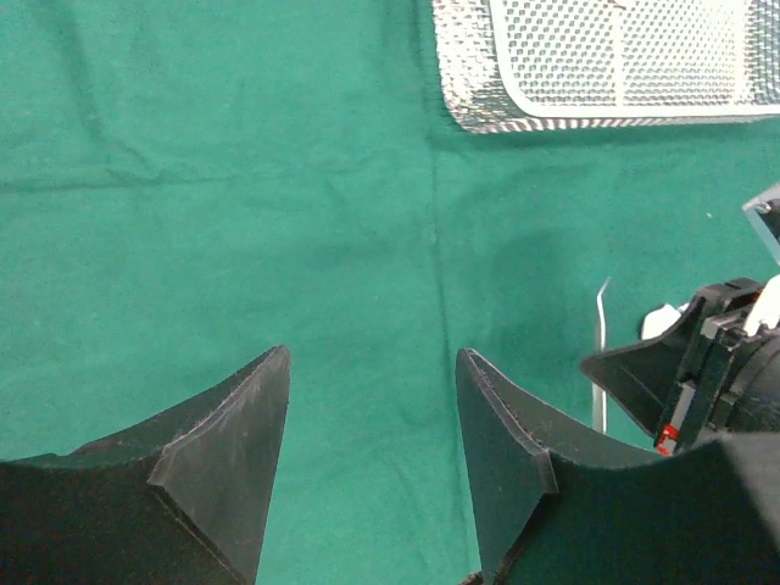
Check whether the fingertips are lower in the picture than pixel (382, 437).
No
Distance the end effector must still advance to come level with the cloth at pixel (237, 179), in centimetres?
13.1 cm
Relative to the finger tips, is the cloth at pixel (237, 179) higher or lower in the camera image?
Higher
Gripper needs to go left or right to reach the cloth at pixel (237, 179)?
Left
